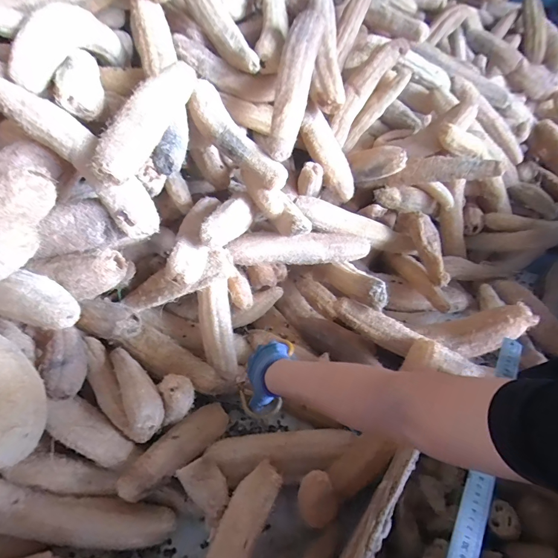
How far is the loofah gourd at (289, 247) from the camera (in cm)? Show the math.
Edges: (228, 249), (370, 246)
Real size ≈ 32.6 cm
Size in pixels = sqrt((370 - 228)^2 + (249 - 246)^2) = 142 px
Focal length ≈ 350 px
Depth = focal length * real size / size in pixels = 350 * 32.6 / 142 = 80.4 cm
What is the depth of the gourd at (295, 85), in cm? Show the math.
Edges: (310, 7), (275, 160)
Real size ≈ 33.9 cm
Size in pixels = sqrt((310 - 275)^2 + (160 - 7)^2) = 157 px
Depth = focal length * real size / size in pixels = 350 * 33.9 / 157 = 75.6 cm
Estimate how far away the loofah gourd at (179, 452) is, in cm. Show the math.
Edges: (117, 493), (225, 411)
Real size ≈ 25.0 cm
Size in pixels = sqrt((225 - 117)^2 + (493 - 411)^2) = 136 px
Depth = focal length * real size / size in pixels = 350 * 25.0 / 136 = 64.3 cm
